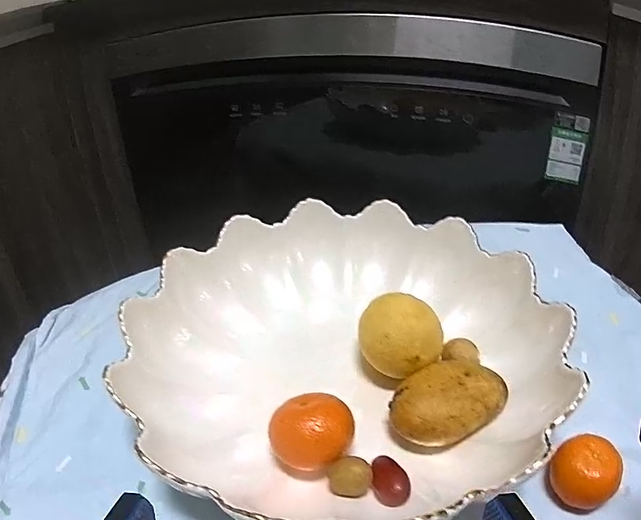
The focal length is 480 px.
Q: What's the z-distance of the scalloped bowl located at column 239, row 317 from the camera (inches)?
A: 13.7 inches
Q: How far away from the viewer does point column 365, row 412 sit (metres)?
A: 0.286 metres
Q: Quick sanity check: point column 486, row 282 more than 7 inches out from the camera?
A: yes
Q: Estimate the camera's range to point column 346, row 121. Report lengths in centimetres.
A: 54.2 centimetres
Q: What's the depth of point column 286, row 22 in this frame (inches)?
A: 19.2 inches
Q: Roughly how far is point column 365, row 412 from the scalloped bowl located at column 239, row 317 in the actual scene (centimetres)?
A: 12.0 centimetres
